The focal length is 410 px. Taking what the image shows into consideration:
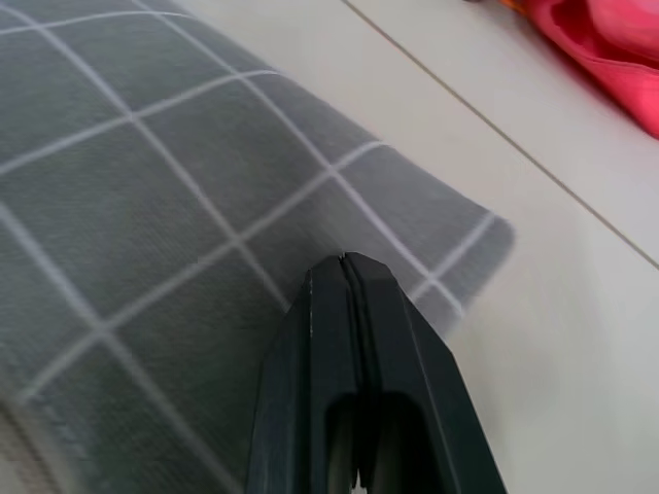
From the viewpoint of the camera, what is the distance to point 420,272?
10.3 cm

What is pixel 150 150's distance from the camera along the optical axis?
0.100 m

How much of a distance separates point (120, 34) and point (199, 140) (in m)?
0.048

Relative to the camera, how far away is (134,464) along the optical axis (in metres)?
0.068

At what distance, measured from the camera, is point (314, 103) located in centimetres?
12.5

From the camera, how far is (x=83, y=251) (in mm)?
85

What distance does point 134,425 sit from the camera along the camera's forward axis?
0.231 ft

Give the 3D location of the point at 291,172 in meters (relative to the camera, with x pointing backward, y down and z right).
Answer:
(-0.107, -0.020, -0.009)

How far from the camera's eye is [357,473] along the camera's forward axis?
0.061 m

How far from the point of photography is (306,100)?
0.123 m

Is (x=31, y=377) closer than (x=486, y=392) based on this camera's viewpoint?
Yes

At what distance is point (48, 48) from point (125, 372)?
0.095 m

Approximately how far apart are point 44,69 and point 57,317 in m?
0.072

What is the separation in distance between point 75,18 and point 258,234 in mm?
91

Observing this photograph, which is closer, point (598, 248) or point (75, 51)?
point (75, 51)

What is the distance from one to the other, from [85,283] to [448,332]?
0.083 m

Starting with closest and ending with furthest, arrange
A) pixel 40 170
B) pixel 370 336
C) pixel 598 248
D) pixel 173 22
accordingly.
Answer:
pixel 370 336, pixel 40 170, pixel 173 22, pixel 598 248

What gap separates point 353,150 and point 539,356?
86 millimetres

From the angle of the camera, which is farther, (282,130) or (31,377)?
(282,130)

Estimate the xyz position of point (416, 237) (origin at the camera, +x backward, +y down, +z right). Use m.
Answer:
(-0.108, -0.003, 0.024)

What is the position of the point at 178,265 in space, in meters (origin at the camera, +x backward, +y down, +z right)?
(-0.088, 0.004, -0.032)

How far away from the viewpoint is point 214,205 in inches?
3.82

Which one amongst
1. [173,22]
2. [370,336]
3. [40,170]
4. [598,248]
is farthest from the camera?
[598,248]
